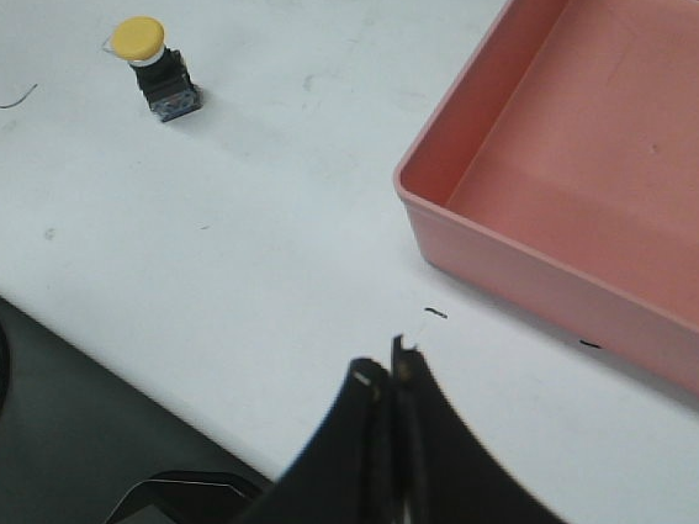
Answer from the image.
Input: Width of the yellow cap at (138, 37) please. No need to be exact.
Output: 0.04 m.
